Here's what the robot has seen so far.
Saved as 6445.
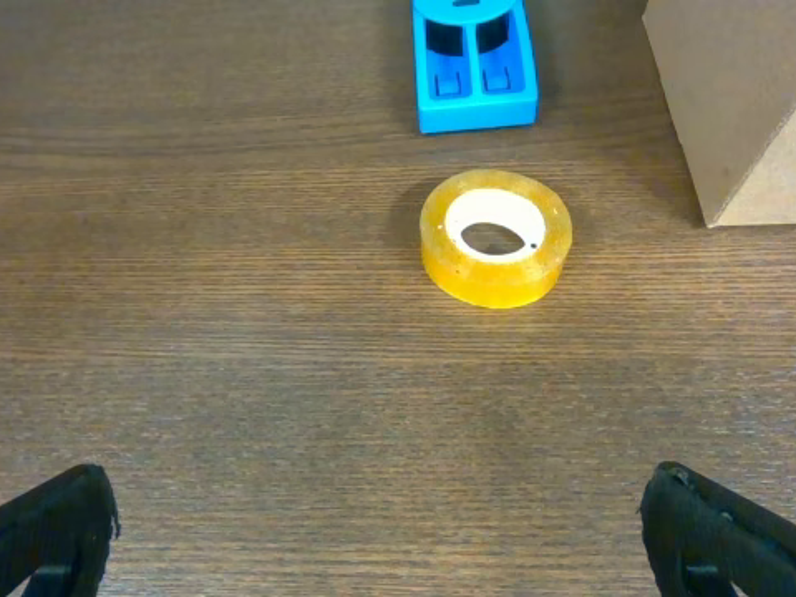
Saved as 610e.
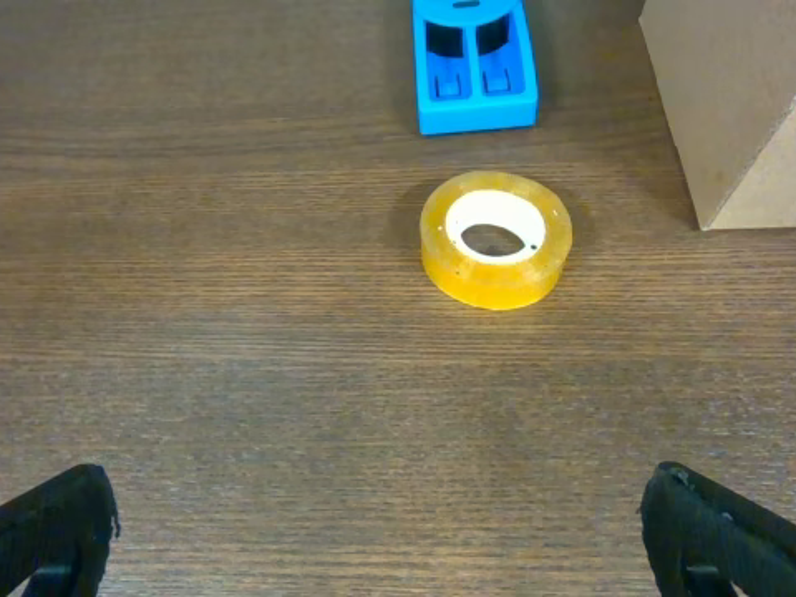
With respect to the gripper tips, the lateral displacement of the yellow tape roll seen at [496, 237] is 5 cm to the right.
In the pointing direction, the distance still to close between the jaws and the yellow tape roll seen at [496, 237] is 14 cm.
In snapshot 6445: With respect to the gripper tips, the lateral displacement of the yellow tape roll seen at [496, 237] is 5 cm to the right.
